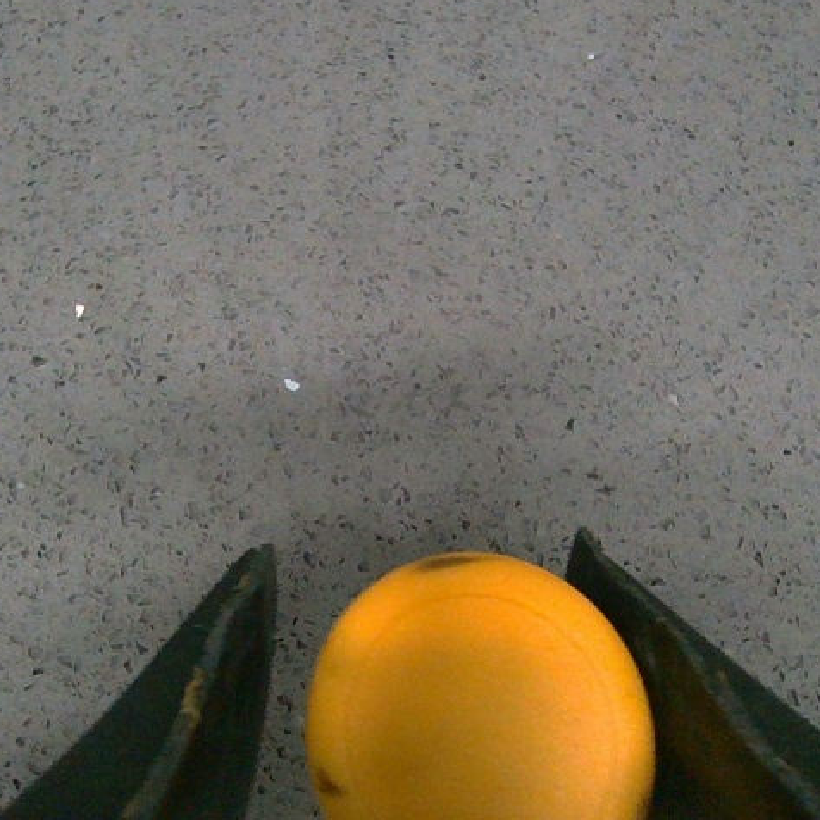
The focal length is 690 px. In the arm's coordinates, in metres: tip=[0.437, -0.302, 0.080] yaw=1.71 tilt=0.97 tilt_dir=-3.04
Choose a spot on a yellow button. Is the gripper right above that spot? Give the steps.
Yellow button: pixel (483, 691)
Going straight down, the gripper lands at: (405, 561)
Error right in the picture: about 0.004 m
Error up in the picture: about -0.019 m
Picture right, in the arm's axes = (cos(yaw), sin(yaw)) = (cos(1.71), sin(1.71)) = (-0.139, 0.990)
Picture up, in the arm's axes = (-sin(yaw), cos(yaw)) = (-0.990, -0.139)
Move = error right * picture right + error up * picture up = 0.004 * (-0.139, 0.990) + (-0.019) * (-0.990, -0.139) = (0.018, 0.007) m
Target = tip + move = (0.437, -0.302) + (0.018, 0.007) = (0.455, -0.295) m
Length of the move = sqrt(0.018^2 + 0.007^2) = 0.019 m
Lined up (within 0.02 m)? 0.019 < 0.02, so yes
